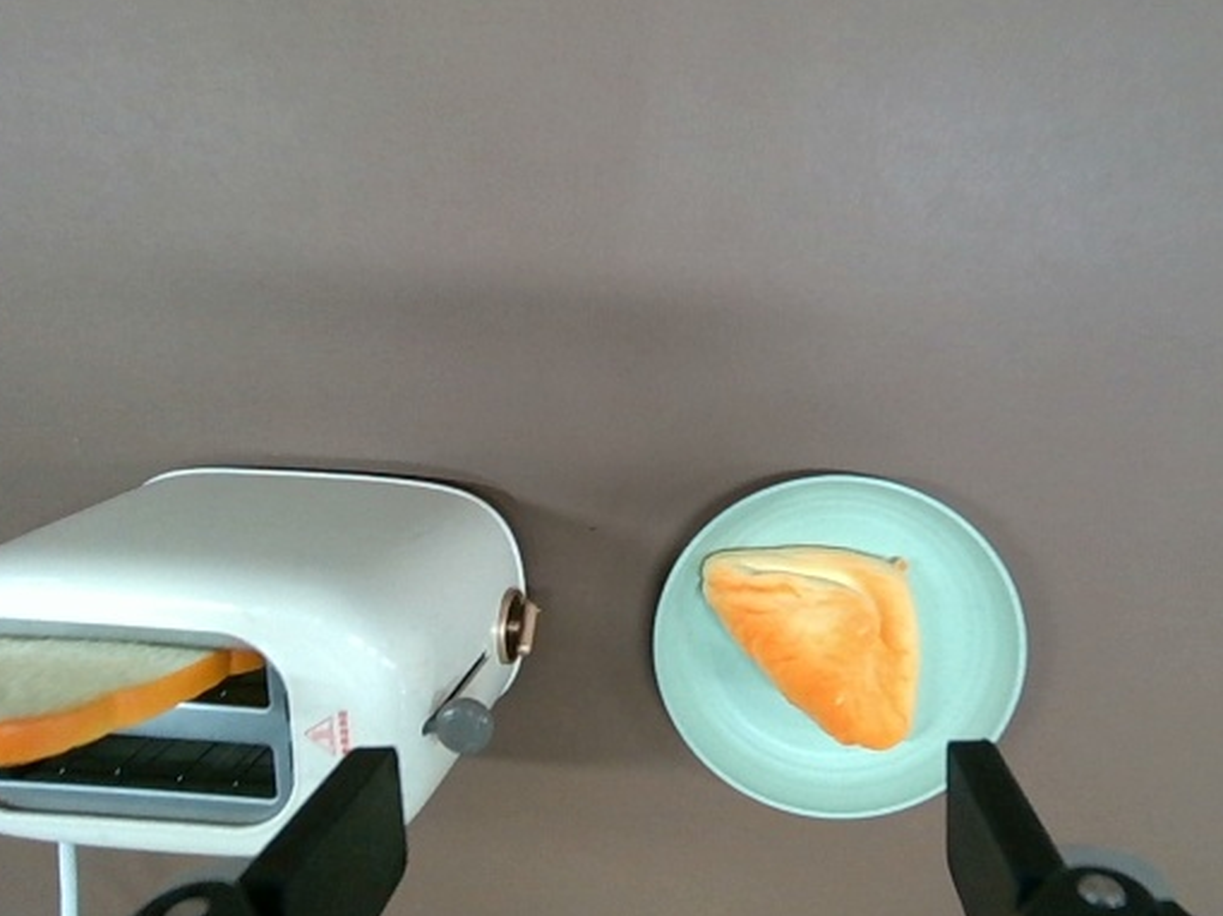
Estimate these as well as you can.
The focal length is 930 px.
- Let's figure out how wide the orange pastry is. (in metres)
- My estimate is 0.095 m.
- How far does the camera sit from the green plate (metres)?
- Depth: 0.506 m.
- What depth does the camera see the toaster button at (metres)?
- Maybe 0.385 m.
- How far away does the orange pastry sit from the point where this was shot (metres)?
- It's roughly 0.471 m from the lens.
